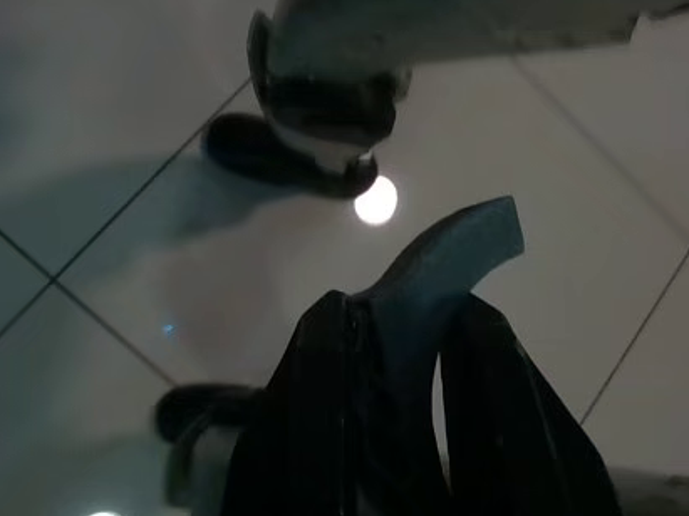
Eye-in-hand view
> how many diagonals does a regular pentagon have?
A regular pentagon has five diagonals.
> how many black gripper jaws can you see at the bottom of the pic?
There are two black gripper jaws.
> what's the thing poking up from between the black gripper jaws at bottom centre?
It's a curved grey strip or scrap of some material.
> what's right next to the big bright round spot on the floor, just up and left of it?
A dark, shoe-like shape
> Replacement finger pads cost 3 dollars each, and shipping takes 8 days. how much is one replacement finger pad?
3 dollars
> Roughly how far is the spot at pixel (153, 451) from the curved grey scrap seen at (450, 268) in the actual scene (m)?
0.583 m.
